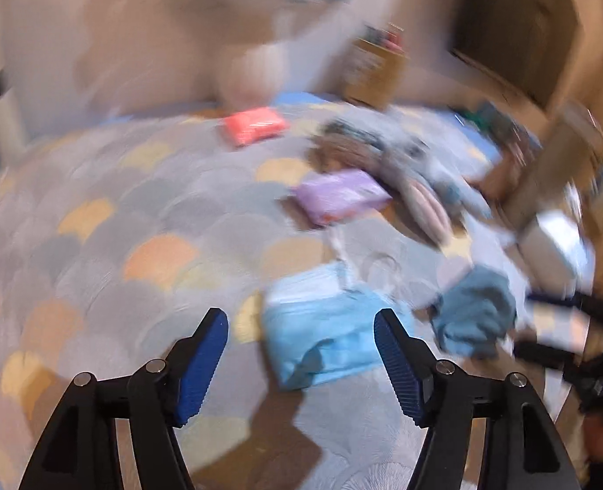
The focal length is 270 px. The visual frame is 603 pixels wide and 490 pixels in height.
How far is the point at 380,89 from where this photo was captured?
1.231 feet

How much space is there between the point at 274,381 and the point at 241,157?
0.681ft

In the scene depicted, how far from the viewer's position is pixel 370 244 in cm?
21.8

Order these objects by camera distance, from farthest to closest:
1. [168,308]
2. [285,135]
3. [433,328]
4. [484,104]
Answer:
1. [484,104]
2. [285,135]
3. [433,328]
4. [168,308]

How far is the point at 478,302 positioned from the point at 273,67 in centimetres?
32.0

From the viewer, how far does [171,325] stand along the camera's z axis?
5.78 inches

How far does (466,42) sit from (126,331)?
0.63 metres

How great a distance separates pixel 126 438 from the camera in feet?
0.32

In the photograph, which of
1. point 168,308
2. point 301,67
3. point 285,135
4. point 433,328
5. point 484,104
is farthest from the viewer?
point 484,104

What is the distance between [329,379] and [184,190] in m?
0.19

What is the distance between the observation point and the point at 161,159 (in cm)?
23.6

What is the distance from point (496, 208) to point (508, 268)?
10.6 centimetres

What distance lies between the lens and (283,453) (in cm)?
11.5

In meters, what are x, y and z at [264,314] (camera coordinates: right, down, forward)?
(-0.022, 0.042, 0.158)

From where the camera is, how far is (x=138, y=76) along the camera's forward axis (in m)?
0.27

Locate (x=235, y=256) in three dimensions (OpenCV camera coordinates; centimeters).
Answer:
(-4.7, 0.8, 18.7)

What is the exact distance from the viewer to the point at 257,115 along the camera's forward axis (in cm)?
26.9

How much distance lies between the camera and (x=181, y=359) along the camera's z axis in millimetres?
76

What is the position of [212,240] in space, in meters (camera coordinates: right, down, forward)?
(-0.066, -0.003, 0.191)

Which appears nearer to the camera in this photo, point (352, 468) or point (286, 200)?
point (352, 468)

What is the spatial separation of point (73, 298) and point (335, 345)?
0.18m

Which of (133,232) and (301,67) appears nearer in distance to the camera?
(133,232)
